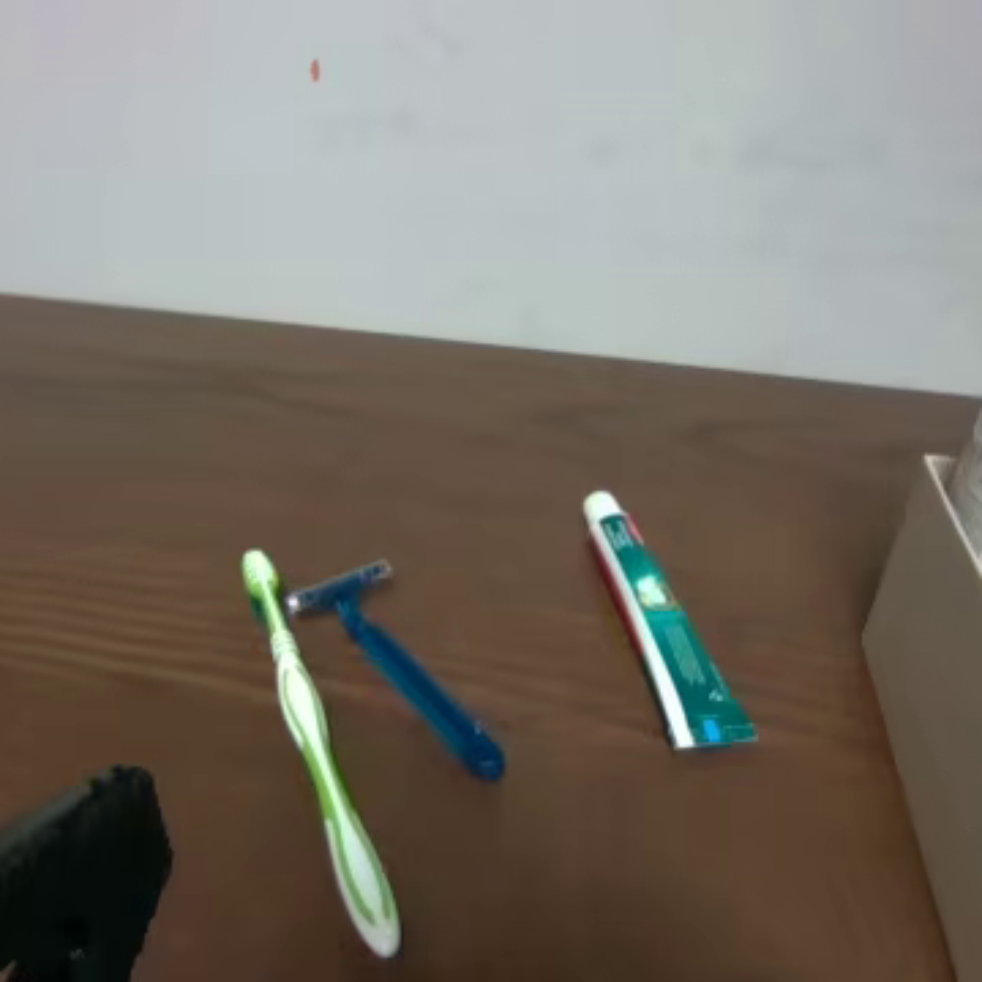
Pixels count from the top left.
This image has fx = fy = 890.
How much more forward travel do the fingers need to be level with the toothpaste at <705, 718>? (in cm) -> Roughly 18.3 cm.
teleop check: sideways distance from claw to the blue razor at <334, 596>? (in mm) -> 95 mm to the left, roughly.
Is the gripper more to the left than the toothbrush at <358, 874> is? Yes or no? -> no
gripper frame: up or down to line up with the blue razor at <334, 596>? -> For pointing at the blue razor at <334, 596>, the required vertical shift in the end effector's frame is down.
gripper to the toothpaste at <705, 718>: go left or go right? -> My answer: right.
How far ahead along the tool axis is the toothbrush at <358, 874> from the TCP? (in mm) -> 110 mm forward.
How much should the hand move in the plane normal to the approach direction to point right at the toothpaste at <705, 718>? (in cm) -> Aligning the claw with the toothpaste at <705, 718> in the gripper's own frame takes 5.2 cm to the right and 14.4 cm down.
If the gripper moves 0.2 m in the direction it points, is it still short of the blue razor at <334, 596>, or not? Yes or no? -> yes
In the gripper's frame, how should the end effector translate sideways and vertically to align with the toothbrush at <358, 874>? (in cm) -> Go 5.9 cm to the left and 13.9 cm down.
